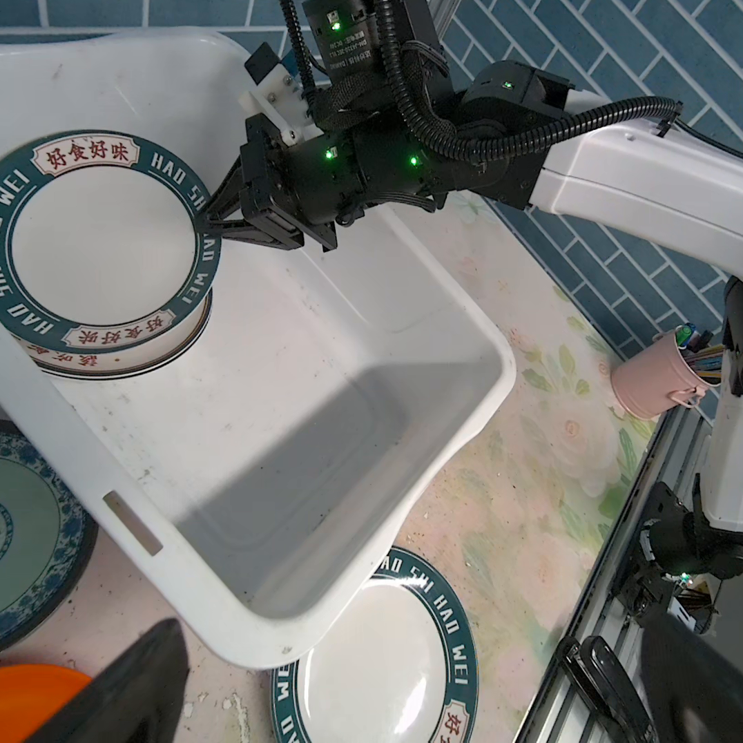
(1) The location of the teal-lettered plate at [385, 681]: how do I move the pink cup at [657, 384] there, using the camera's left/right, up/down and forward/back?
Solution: 15.0 in to the left, then 8.6 in down, then 11.4 in back
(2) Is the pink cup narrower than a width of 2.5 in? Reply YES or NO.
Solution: NO
